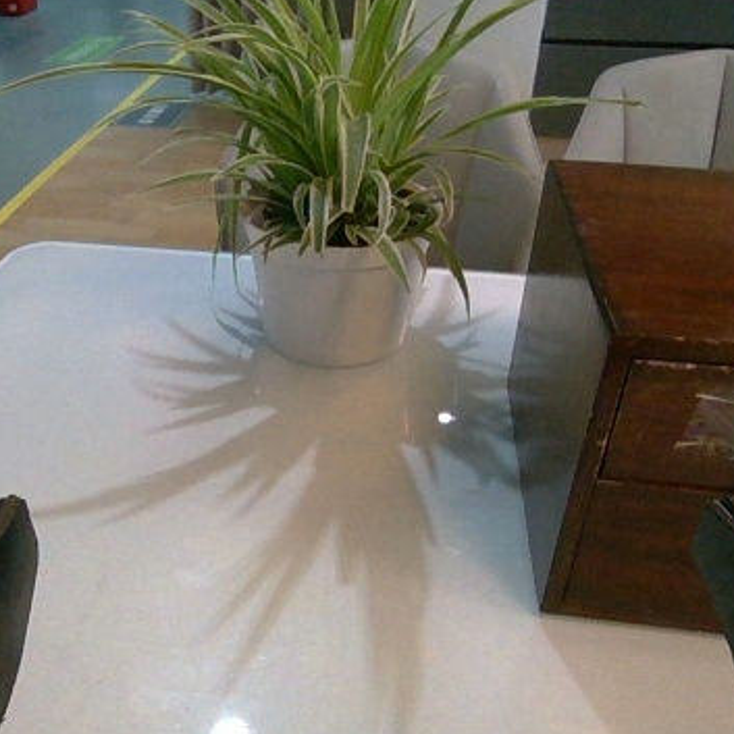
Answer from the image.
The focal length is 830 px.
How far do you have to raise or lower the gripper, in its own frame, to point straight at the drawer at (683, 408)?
down 164 millimetres

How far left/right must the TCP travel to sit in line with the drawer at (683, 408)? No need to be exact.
right 191 millimetres

